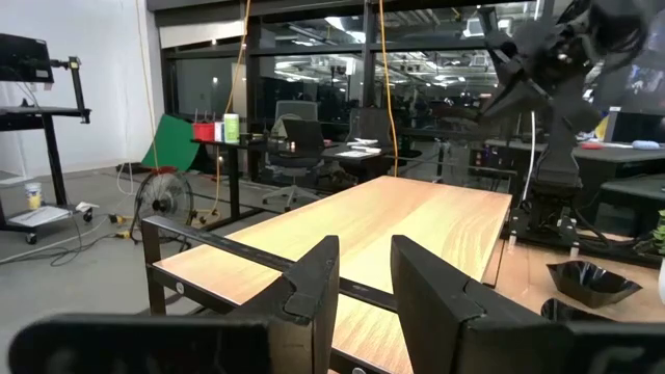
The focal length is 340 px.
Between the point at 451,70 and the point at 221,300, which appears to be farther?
the point at 451,70

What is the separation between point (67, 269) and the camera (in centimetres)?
216.8

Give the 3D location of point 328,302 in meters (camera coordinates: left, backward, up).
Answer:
(0.001, -0.074, -0.025)

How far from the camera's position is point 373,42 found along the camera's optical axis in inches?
139.86

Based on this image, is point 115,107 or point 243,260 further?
point 115,107

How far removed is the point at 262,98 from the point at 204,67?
0.958 meters

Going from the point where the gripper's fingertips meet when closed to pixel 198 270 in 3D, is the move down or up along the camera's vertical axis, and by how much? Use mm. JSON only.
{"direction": "down", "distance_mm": 79}

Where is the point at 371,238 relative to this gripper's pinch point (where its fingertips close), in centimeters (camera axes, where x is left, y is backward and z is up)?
(-4.7, -42.5, -5.7)

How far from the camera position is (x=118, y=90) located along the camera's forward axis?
403.7 cm

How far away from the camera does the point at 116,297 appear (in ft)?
6.228

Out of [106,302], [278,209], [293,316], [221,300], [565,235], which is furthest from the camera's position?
[278,209]

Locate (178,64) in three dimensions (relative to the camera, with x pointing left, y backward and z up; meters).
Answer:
(2.175, -4.624, 1.738)

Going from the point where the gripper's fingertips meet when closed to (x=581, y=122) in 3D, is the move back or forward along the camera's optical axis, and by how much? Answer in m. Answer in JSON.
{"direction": "forward", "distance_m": 0.297}

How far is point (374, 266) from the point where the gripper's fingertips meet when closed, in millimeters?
348

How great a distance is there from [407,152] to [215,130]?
2.107 meters

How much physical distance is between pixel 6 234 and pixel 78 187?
124.4 cm

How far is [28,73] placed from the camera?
255.6cm

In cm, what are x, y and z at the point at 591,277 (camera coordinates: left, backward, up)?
(-39.0, -50.7, -13.3)

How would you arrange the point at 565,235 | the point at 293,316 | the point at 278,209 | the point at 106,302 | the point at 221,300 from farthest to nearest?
the point at 278,209 → the point at 106,302 → the point at 565,235 → the point at 221,300 → the point at 293,316

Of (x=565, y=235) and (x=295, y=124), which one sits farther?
(x=295, y=124)

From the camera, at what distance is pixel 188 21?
4308mm

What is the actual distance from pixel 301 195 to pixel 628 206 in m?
2.777

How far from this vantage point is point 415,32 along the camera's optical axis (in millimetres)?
3664

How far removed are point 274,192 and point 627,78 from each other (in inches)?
116.06

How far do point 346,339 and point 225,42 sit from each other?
469.9 cm

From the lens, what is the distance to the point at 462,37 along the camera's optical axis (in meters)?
3.500

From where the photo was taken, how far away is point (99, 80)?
3.840 meters
